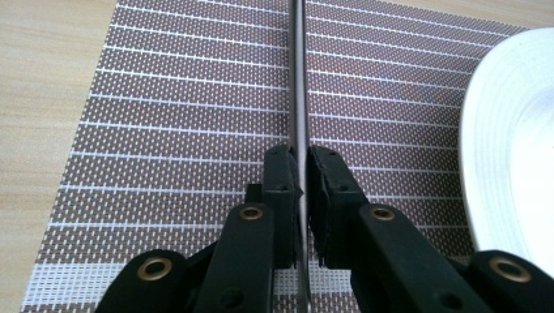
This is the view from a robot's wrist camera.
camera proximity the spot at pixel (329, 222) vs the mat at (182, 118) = spot at pixel (329, 222)
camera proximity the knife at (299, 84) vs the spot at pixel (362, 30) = knife at (299, 84)
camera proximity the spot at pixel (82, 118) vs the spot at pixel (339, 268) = spot at pixel (339, 268)
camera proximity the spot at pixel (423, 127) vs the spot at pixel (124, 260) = spot at pixel (124, 260)
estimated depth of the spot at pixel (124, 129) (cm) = 11.0
